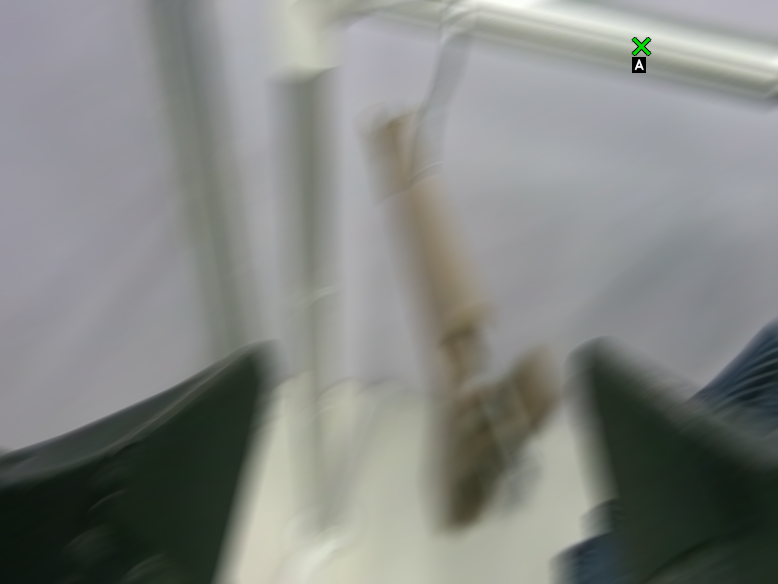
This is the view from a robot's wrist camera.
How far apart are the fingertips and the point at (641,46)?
Around 134 mm
